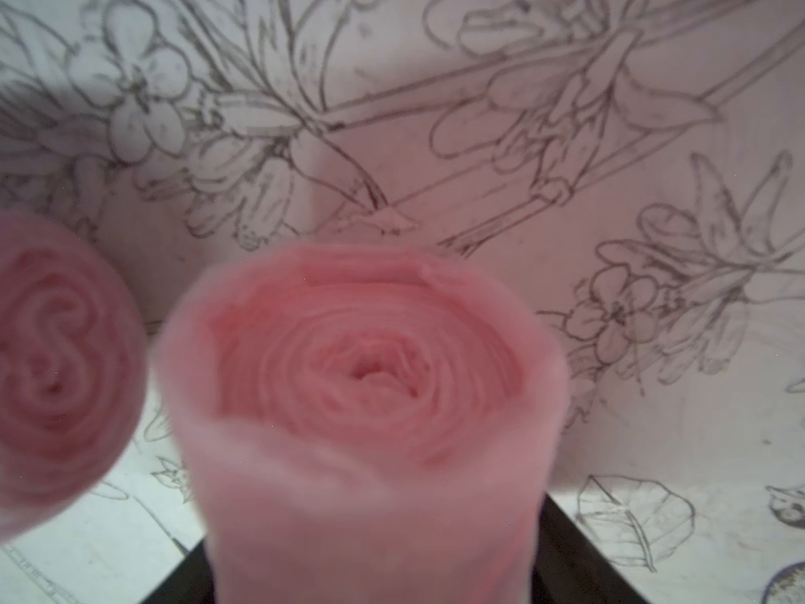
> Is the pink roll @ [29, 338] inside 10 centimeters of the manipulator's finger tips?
yes
